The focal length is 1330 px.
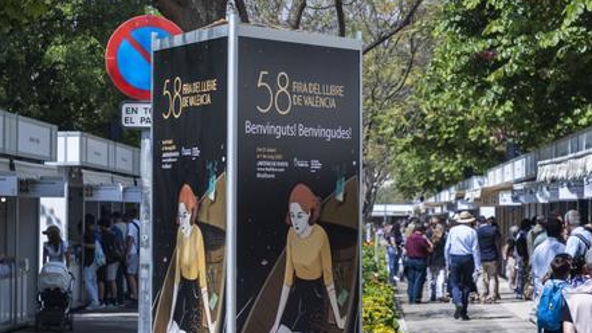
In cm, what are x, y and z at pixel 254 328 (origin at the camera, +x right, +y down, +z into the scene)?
(-22, 87, 714)

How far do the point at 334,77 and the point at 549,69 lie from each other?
1855 centimetres

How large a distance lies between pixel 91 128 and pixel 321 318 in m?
32.7

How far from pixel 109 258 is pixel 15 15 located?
26.6ft

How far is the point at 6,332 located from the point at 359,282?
13212 millimetres

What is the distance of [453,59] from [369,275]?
11.1m

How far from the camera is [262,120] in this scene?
7.15 m

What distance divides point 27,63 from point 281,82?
29.7 metres

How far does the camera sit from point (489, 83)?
27155mm

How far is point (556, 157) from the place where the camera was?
2470cm

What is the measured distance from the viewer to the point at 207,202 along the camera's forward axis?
7215 mm

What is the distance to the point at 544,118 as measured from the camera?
3026 centimetres

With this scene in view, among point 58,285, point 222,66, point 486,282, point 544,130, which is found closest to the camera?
point 222,66

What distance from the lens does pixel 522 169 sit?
30.7 m

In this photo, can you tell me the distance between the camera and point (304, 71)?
735 centimetres

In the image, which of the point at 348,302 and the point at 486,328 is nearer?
the point at 348,302

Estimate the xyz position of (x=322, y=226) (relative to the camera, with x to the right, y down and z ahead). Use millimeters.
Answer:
(150, 334, 7416)

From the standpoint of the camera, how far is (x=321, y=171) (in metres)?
7.40

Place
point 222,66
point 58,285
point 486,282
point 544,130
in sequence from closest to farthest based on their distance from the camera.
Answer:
point 222,66 → point 58,285 → point 486,282 → point 544,130

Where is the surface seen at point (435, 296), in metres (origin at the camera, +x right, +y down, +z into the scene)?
(3.05, 2.83, 28.96)

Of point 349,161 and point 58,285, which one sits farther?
point 58,285

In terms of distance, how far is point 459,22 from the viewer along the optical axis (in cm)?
2695

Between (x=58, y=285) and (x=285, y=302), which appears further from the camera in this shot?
(x=58, y=285)
